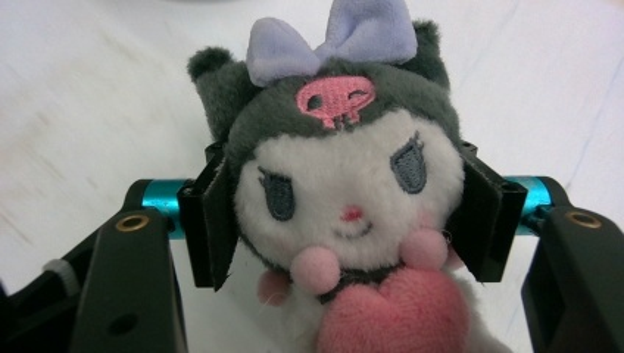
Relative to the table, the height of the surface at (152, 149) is 0.0 inches.
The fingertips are 1.6 inches off the table.
